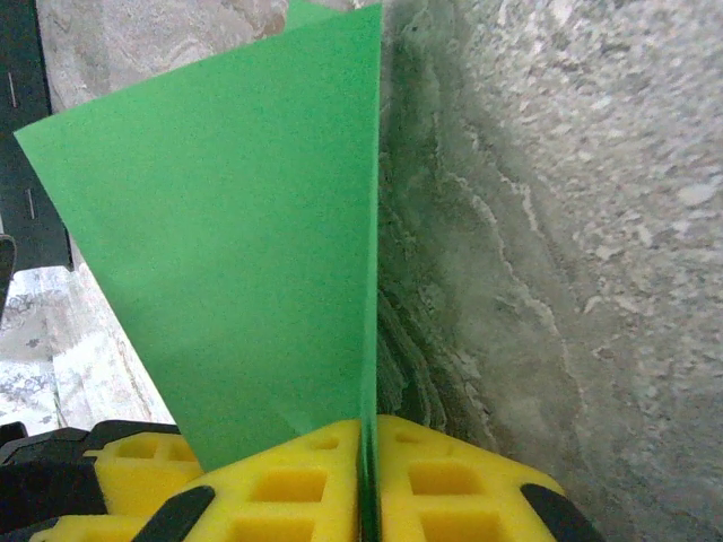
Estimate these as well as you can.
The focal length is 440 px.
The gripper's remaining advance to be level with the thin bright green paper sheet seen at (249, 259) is 25 millimeters.
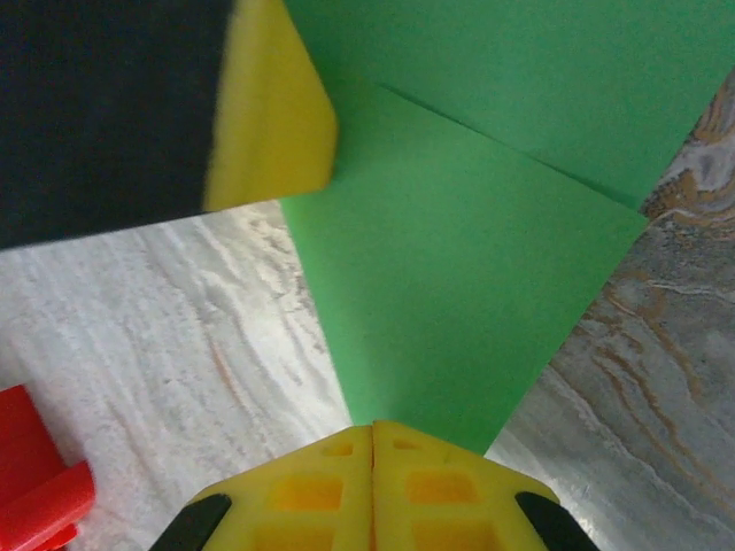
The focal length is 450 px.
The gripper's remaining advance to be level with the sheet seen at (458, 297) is 11 millimeters.
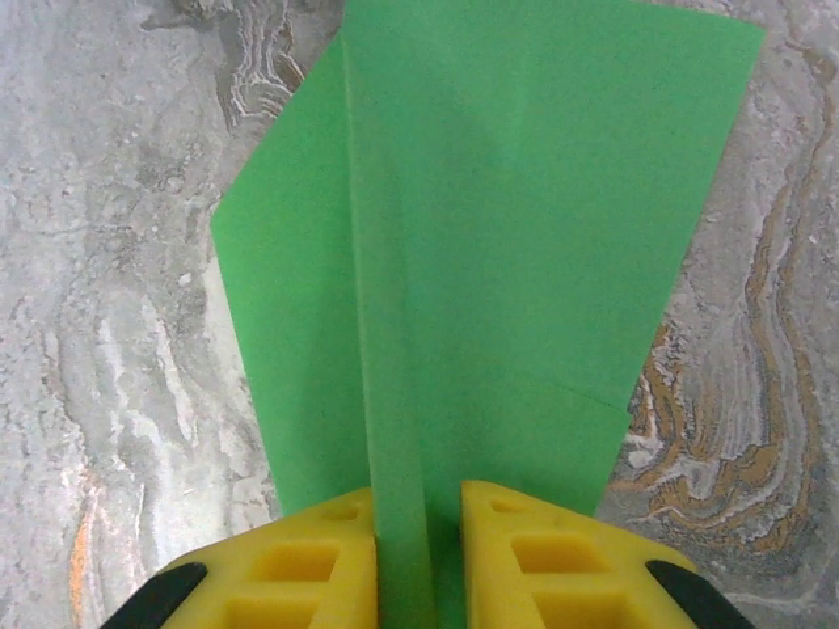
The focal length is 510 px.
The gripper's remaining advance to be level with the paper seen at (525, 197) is 44 millimeters.
